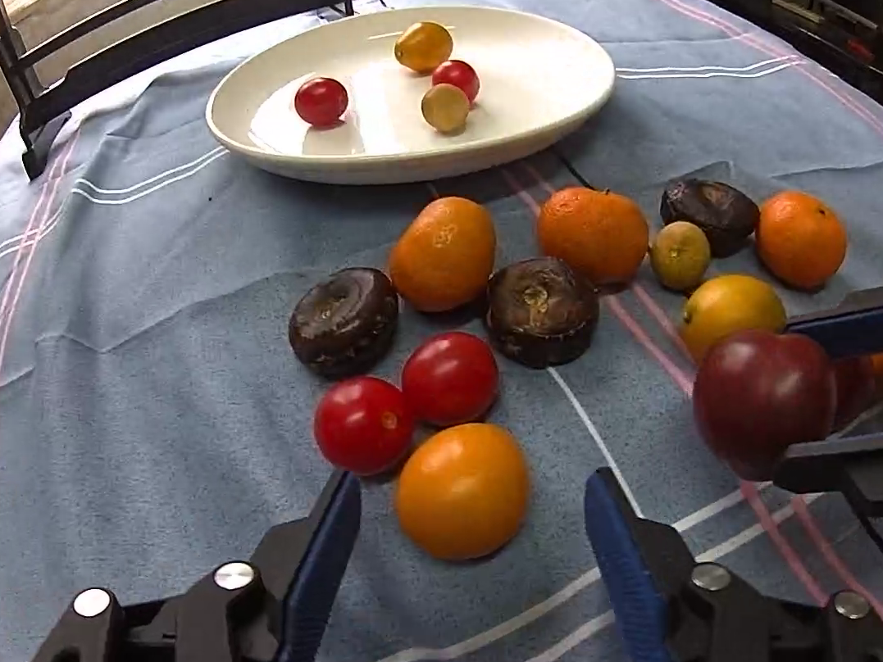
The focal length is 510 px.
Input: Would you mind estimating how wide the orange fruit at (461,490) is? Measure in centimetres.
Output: The orange fruit at (461,490): about 3.6 centimeters.
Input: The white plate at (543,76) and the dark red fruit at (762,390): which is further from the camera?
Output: The white plate is the more distant one.
